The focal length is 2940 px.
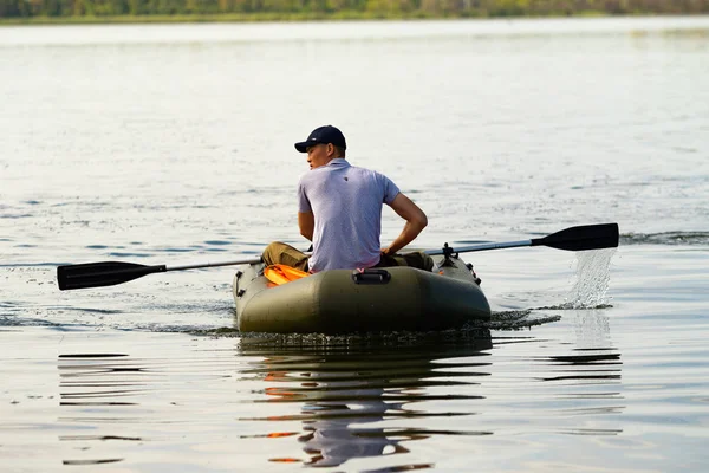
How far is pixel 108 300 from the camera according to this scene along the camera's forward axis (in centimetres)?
2347

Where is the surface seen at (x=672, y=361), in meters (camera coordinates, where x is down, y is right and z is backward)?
(0.72, 1.83, -16.89)

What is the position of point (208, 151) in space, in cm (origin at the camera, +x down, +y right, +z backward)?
(-144, -248, -5003)

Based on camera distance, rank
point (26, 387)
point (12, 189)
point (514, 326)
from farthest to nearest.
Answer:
1. point (12, 189)
2. point (514, 326)
3. point (26, 387)

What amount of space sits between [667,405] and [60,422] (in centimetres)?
297

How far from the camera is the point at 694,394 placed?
1491 cm

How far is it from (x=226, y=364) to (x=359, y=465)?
17.7ft

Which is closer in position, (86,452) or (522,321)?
(86,452)

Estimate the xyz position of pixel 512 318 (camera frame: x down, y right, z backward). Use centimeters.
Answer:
(58, 111, -2069)

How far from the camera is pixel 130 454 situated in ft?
42.2

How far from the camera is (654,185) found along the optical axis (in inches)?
1521

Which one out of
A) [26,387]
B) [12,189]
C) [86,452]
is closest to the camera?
[86,452]

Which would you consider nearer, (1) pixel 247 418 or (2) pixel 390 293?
(1) pixel 247 418

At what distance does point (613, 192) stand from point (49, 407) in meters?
23.1

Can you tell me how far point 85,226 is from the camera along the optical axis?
1265 inches

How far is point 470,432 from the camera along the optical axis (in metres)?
13.4

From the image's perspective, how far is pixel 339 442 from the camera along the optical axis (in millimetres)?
12969

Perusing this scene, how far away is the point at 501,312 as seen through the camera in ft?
69.7

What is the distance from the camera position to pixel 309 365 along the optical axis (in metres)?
17.2

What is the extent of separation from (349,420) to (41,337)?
20.9ft

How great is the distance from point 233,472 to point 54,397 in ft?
11.4

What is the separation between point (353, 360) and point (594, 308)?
4.76 m

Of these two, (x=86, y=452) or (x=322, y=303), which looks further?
(x=322, y=303)
